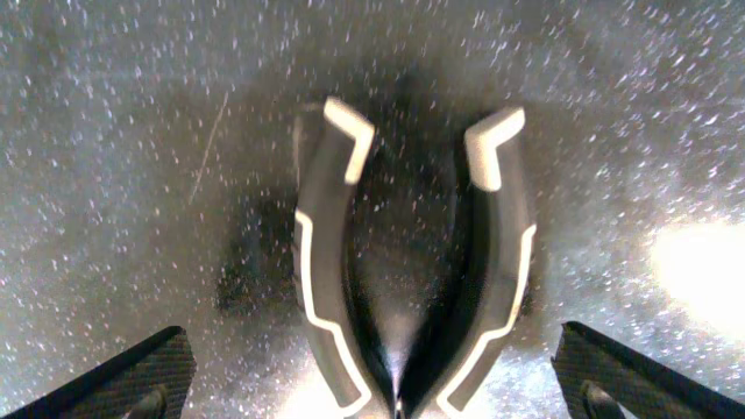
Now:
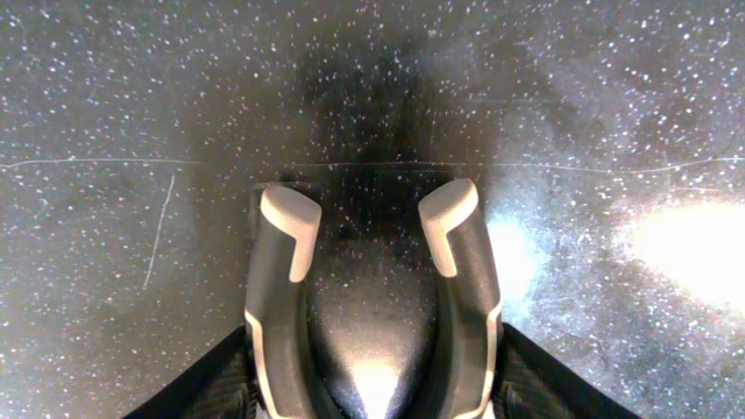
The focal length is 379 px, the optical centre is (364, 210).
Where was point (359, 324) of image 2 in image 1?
[386, 249]
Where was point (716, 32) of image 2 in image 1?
out of view
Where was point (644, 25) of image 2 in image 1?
out of view
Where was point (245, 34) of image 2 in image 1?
out of view
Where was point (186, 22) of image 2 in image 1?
out of view
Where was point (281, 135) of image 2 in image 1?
[328, 59]
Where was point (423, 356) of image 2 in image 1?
[445, 286]
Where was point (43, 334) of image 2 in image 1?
[94, 244]
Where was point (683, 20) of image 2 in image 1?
out of view
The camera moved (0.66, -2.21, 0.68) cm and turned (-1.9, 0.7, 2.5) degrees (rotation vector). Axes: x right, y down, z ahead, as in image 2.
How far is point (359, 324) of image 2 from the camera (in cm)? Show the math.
Match in image 1: (386, 249)
Lens distortion: small
With the camera's turn undone = (386, 249) rotated by (1.9, -0.7, -2.5) degrees = (383, 235)
Parallax in y = 235 - 324 = -89 px
Pixels from centre = 235 - 210 = 25 px
Depth = (focal length * move down - pixels from centre * move ahead) / parallax = (379 * (-2.21) - 25 * 0.68) / (-89) = (-837.59 - 17) / (-89) = -854.59 / (-89) = 9.6 cm
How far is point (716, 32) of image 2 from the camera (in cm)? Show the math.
Match in image 1: out of view, so can't triangulate
Depth by eye: about 7.8 cm
